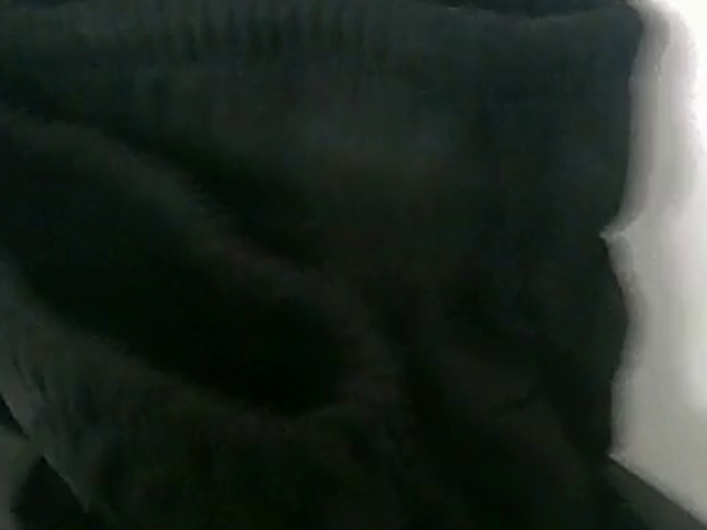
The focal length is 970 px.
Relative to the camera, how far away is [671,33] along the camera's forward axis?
0.112 m

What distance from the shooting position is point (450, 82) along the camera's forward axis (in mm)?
119

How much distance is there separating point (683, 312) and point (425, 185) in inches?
1.53

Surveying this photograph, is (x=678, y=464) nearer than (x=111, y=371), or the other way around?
(x=111, y=371)

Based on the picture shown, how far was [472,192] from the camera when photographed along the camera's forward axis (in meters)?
0.120

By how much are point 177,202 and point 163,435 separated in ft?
0.101

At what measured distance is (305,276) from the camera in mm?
121

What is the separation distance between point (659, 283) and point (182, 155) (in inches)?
2.51

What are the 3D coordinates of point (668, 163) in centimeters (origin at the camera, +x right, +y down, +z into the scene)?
(3.9, -1.2, 11.7)

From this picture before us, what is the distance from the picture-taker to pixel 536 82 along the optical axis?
117mm

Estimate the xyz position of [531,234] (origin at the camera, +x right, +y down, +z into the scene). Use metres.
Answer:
(0.022, -0.004, 0.120)

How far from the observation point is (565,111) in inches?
4.62

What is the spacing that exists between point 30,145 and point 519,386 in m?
0.069

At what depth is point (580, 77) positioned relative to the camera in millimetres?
116

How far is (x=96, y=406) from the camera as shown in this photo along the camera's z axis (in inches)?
4.36

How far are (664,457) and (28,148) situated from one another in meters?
0.097

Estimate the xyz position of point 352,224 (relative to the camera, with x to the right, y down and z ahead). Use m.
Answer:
(0.000, -0.005, 0.122)

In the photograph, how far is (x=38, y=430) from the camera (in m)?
0.116

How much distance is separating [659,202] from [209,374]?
0.197ft
